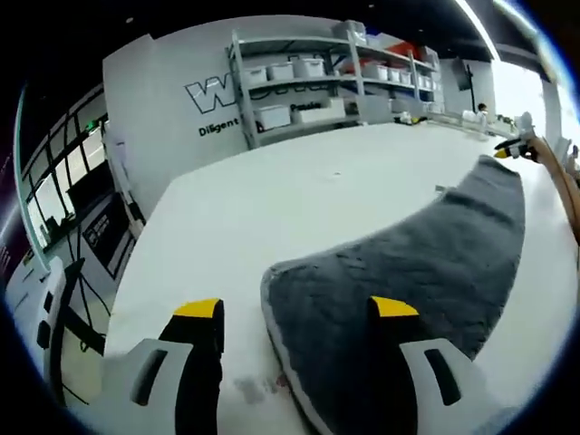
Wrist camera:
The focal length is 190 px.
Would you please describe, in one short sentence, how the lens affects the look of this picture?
The wide-angle lens bends straight lines and leaves the corners dark.
Depth reading at the broad white table @ (272, 208) in centimetres? Reply in plain English.
Roughly 33.4 centimeters from the viewpoint.
How far into the scene is the white wall @ (163, 91), counting from the camera in centimetres? Reply in plain English.
155.9 centimeters, roughly.
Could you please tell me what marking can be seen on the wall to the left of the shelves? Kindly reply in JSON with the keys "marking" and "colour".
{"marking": "printed lettering", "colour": "black"}
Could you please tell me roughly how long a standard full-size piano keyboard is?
About 1.2 metres
How far from the broad white table @ (272, 208) is the white wall @ (163, 91) in centimetres? Reply in plain English.
Estimated: 250.4 centimeters.
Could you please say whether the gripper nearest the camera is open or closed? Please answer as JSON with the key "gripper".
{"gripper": "open"}
I need to know: is the spot at (319, 111) nearer the camera than the spot at (183, 265) is? Yes or no?
no
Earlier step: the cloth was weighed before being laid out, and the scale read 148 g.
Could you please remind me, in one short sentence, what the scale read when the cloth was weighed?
The scale read 148 g.
